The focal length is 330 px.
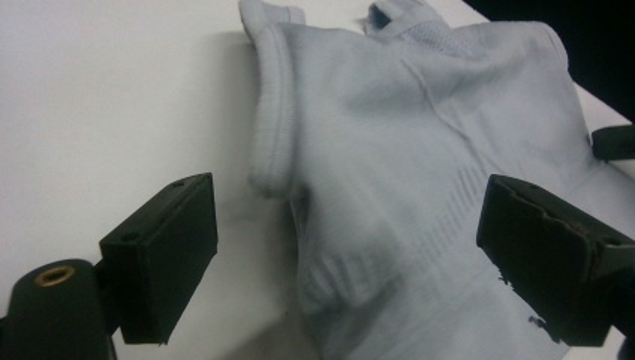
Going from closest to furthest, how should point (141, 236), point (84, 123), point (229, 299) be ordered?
point (141, 236)
point (229, 299)
point (84, 123)

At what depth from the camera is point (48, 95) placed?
0.17m

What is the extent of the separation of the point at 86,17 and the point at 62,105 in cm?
8.5

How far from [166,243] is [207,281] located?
0.250ft

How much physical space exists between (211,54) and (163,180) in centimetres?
11.1

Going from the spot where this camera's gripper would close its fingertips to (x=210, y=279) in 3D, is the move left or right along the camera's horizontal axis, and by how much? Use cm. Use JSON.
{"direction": "left", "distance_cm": 5.6}

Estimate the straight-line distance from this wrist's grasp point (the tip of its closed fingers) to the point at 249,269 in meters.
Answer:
0.06

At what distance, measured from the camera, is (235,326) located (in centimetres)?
13.3

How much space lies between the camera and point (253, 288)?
143 millimetres

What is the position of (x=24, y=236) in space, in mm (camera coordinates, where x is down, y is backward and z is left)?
(22, -131, 119)

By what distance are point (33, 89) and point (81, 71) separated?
26 millimetres

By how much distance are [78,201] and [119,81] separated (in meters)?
0.08

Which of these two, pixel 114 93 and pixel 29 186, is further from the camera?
pixel 114 93

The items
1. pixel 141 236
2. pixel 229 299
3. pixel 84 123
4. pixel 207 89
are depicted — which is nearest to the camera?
pixel 141 236

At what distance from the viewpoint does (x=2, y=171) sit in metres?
0.14

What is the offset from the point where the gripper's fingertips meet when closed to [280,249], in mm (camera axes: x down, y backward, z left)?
(26, -44, 27)

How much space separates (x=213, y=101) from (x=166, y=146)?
4.5cm

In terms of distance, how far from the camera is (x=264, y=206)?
0.554ft

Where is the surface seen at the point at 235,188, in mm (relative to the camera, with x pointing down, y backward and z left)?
(4, -171, 43)

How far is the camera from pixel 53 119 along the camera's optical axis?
0.17 meters

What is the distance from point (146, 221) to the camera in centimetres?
7.0

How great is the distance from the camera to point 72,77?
0.18m

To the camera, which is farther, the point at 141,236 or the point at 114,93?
the point at 114,93

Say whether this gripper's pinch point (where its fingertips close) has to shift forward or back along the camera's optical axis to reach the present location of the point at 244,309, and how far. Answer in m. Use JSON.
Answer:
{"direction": "forward", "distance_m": 0.024}

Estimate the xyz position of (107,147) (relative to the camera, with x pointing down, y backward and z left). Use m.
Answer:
(-0.017, -0.164, 0.107)

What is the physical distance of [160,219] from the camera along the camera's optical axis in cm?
7.1
